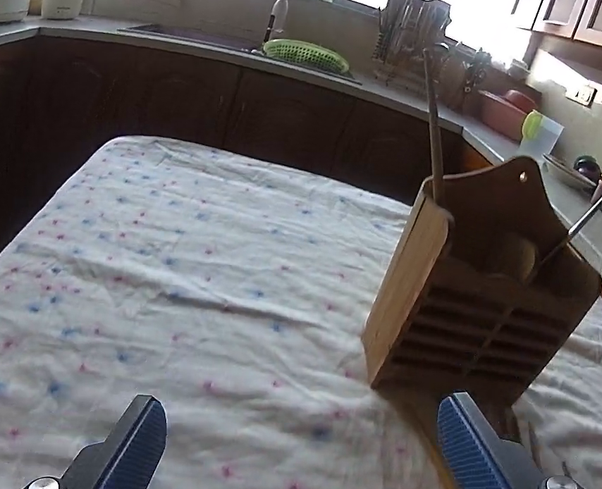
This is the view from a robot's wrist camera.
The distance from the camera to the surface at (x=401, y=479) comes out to 237 mm.
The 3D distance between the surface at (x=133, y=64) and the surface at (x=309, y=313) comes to 1147 mm.
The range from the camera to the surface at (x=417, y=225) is 289 mm.
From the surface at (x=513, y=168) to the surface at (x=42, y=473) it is 357 mm.
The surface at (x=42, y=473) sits 172 mm from the camera.
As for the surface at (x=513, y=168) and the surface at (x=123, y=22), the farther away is the surface at (x=123, y=22).
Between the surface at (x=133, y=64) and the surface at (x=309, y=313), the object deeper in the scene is the surface at (x=133, y=64).
